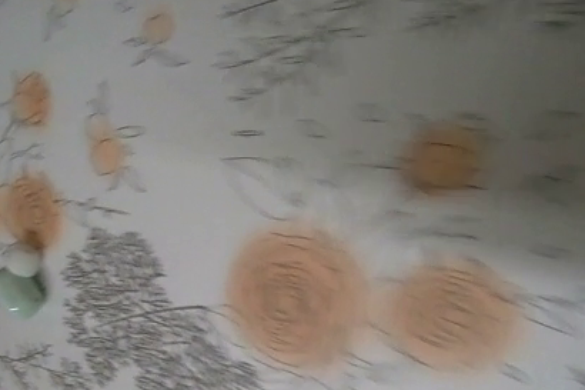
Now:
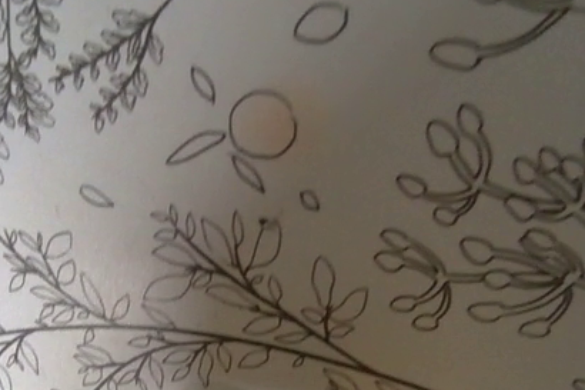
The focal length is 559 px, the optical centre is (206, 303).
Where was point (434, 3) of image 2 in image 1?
out of view
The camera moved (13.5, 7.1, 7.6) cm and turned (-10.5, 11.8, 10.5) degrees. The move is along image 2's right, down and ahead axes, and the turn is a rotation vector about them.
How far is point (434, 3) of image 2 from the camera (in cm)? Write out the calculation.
Same point in image 1: out of view, so can't triangulate
Depth ~ 6.2 cm
